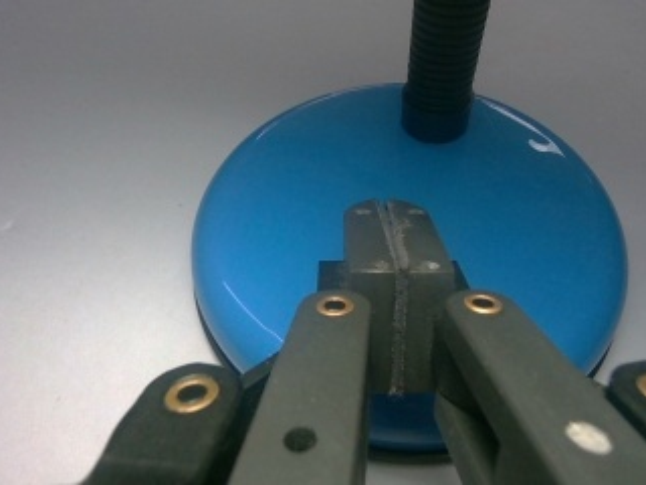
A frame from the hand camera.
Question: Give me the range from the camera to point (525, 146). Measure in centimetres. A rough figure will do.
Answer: Depth: 15 centimetres.

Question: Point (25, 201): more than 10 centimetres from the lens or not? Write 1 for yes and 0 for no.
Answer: 1

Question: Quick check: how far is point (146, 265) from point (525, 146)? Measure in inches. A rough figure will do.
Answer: Just about 6 inches.

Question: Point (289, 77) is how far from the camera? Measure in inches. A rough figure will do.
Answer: 9 inches, roughly.

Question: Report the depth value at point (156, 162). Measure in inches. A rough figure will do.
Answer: It's about 8 inches away.

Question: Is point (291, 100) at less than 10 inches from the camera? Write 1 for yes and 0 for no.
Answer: 1

